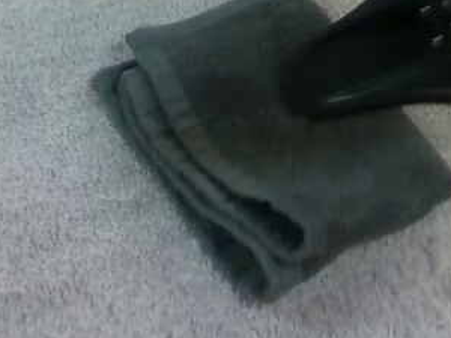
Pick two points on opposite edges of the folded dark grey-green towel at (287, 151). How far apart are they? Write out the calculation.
Real span ≈ 13.0 cm
Endpoints: (188, 19), (357, 244)
Span in pixels = √((357 − 188)² + (244 − 19)²) = 281 px
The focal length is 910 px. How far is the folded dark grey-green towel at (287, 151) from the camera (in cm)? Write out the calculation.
Depth = focal length × real span ÷ span in pixels = 910 × 13.0 ÷ 281 = 42.1 cm
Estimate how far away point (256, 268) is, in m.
0.383
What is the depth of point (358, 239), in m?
0.404
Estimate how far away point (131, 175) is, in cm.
37.9
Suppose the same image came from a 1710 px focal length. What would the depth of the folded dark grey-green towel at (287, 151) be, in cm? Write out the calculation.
Depth = focal length × real span ÷ span in pixels = 1710 × 13.0 ÷ 281 = 79.1 cm
